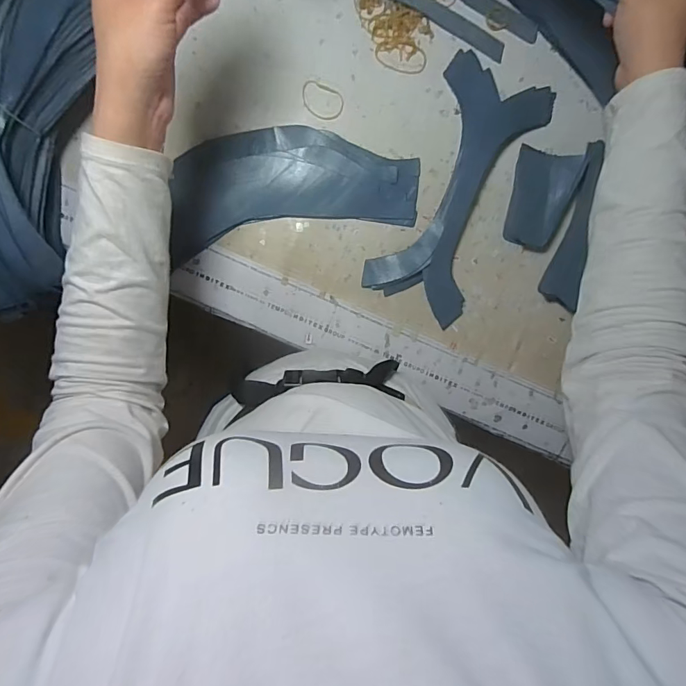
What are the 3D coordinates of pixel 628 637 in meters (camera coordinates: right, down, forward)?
(0.115, 0.119, 0.181)

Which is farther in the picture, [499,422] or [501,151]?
[499,422]

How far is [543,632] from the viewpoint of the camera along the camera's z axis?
0.176 metres

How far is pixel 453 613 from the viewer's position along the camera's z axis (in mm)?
175

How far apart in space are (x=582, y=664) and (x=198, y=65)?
1.820 ft

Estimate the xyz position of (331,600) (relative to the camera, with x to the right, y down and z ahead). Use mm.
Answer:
(-5, 102, 177)

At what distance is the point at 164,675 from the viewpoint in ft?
0.519

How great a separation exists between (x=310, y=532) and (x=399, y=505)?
4.6cm

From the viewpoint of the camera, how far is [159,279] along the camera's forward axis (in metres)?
0.342

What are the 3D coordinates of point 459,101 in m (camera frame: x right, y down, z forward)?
(0.122, -0.253, 0.467)

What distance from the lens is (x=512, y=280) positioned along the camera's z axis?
0.500 meters

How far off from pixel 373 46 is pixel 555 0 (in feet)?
0.621

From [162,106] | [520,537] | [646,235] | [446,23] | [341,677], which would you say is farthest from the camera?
[446,23]

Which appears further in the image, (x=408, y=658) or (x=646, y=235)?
(x=646, y=235)

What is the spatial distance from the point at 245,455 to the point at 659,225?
12.87 inches

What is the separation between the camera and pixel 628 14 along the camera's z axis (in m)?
0.319

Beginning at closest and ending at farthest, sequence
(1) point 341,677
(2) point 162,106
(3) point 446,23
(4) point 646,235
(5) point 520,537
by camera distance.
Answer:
1. (1) point 341,677
2. (5) point 520,537
3. (2) point 162,106
4. (4) point 646,235
5. (3) point 446,23

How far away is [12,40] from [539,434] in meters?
0.635

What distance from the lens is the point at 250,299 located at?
0.497 metres

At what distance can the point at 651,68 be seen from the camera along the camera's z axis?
32.0cm

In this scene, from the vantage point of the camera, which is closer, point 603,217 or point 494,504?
point 494,504

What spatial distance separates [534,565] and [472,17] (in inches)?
19.76

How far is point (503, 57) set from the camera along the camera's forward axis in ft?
1.511
